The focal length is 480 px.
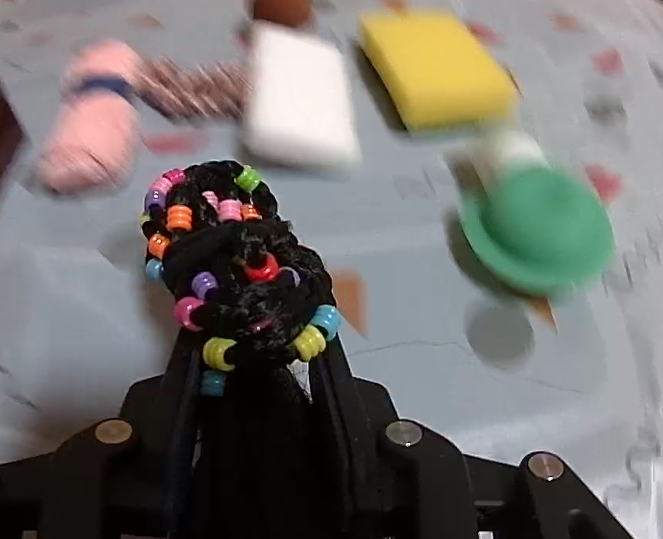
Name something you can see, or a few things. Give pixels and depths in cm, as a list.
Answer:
- white sponge (296,102): 23.2 cm
- green brush (532,230): 19.0 cm
- striped scrunchie (194,87): 27.1 cm
- brown puff (280,3): 30.2 cm
- pink rolled towel (91,118): 21.9 cm
- table (647,373): 17.3 cm

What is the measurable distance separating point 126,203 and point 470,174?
0.182m

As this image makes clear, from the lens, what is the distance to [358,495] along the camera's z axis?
0.075 metres

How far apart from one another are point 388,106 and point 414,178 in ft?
0.209

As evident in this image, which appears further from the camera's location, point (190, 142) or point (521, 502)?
point (190, 142)

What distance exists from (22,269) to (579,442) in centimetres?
25.8

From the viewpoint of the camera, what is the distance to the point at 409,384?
0.178 metres

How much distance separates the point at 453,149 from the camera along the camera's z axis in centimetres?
25.8

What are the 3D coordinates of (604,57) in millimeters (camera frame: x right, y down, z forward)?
(235, -164, 321)

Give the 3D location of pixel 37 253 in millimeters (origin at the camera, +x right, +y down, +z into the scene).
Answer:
(-144, -5, 204)

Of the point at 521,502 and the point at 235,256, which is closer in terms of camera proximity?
the point at 521,502

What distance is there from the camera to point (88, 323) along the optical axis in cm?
18.3

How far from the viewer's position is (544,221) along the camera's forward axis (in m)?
0.190

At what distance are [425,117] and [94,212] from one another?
0.611 ft

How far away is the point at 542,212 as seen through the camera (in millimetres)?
191

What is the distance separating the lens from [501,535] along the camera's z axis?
75 millimetres

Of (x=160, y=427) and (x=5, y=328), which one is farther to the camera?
(x=5, y=328)

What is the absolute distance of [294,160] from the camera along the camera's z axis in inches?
9.28
